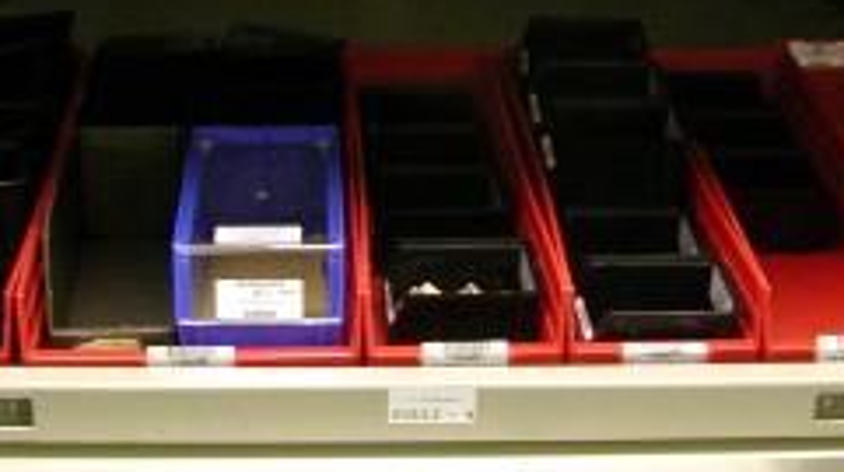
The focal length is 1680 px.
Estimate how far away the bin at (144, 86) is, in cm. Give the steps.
Edge pixels: (84, 81), (205, 80)
Real size ≈ 13.0 cm
Apparent size = √((205 - 84)² + (81 - 80)²) = 121 px
Distance from the camera = focal length · real size / apparent size = 1680 · 13.0 / 121 = 180.5 cm
